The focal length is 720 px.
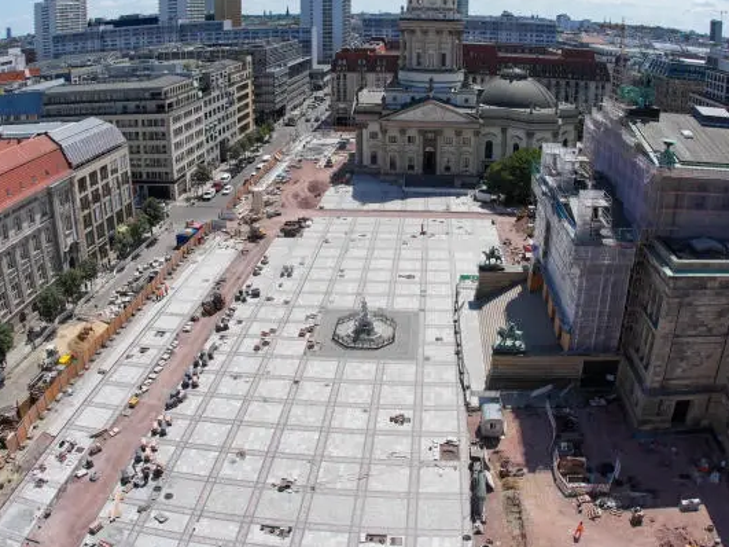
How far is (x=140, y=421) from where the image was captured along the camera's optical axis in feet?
222

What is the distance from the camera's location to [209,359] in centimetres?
7768

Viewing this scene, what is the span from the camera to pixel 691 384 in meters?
63.4

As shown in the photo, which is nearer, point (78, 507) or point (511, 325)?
point (78, 507)

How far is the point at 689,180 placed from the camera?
62.8 m

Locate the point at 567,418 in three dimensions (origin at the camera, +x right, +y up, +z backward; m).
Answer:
(18.73, -13.25, -66.35)

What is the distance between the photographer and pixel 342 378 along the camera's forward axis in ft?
243

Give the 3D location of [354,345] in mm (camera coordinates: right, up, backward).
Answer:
(-990, -7928, -80029)

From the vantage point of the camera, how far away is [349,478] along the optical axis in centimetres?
5938

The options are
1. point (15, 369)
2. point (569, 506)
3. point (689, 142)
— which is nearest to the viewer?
point (569, 506)

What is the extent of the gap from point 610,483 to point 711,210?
2593 cm

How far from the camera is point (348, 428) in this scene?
65920 millimetres

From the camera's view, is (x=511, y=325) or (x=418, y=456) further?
(x=511, y=325)

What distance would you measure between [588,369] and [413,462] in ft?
70.1

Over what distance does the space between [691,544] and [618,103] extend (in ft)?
152

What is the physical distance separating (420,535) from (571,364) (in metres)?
25.3

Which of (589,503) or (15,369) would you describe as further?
(15,369)

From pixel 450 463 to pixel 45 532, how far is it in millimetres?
31830

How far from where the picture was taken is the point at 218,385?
73.2 meters

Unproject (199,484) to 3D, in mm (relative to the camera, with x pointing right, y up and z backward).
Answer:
(-13304, -17034, -59253)

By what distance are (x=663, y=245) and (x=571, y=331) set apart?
12084 mm

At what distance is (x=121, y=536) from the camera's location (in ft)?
178

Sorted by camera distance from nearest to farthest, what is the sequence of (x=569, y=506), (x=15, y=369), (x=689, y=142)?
1. (x=569, y=506)
2. (x=689, y=142)
3. (x=15, y=369)
